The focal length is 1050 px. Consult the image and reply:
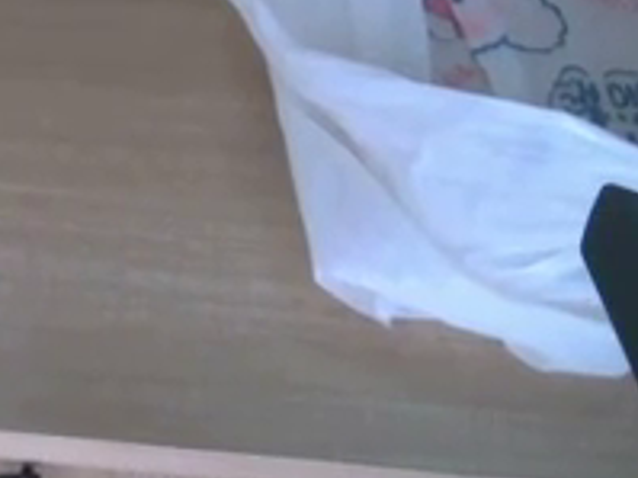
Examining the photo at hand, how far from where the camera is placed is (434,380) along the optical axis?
18.85 inches

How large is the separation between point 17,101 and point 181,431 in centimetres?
19.7

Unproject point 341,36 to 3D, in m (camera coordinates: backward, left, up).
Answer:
(-0.555, -0.008, 0.099)

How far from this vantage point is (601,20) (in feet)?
2.030

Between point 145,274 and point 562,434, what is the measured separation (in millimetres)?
186

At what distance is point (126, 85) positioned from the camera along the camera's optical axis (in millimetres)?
547

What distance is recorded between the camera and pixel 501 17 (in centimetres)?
61.2

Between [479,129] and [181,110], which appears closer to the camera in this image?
[479,129]

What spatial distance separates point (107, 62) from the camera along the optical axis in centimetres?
55.4

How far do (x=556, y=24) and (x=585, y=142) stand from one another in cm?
20.0

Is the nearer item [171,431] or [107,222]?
[171,431]

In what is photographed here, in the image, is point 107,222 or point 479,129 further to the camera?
point 107,222

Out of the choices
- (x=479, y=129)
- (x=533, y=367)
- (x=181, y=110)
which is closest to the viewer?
(x=479, y=129)

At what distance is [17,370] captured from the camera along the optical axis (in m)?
0.440

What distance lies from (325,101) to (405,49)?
4.46 inches

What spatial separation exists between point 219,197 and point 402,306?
0.108 meters

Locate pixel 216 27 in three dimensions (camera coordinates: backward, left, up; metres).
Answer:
(-0.582, 0.056, 0.112)

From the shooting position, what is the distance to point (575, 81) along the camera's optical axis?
59.4cm

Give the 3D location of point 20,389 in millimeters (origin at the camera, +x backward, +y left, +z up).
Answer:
(-435, 124, -64)

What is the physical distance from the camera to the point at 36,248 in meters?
0.478

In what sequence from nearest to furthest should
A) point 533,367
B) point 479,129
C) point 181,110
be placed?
point 479,129
point 533,367
point 181,110

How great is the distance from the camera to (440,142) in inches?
17.52

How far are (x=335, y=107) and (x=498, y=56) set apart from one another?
152 mm
